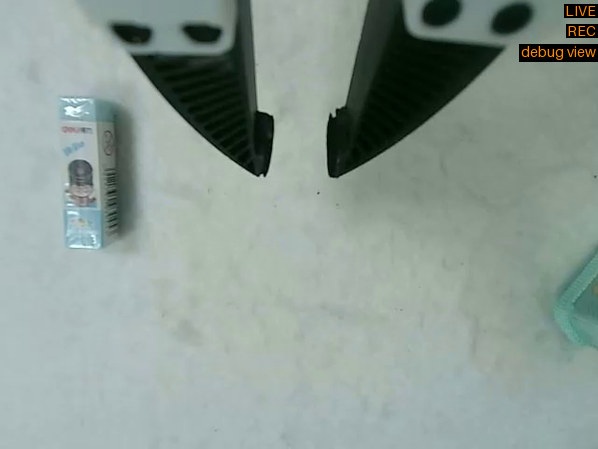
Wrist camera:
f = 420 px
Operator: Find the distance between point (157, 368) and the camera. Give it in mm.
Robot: 198 millimeters.
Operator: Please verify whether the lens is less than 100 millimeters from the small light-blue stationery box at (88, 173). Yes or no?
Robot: No.
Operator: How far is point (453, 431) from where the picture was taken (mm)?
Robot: 203 millimeters.
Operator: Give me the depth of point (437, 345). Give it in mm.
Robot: 194 millimeters.
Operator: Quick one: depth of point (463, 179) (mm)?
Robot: 178 millimeters.
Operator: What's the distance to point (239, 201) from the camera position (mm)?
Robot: 182 millimeters.
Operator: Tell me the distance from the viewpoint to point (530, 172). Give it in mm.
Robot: 177 millimeters.
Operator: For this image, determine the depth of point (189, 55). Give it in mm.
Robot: 86 millimeters.
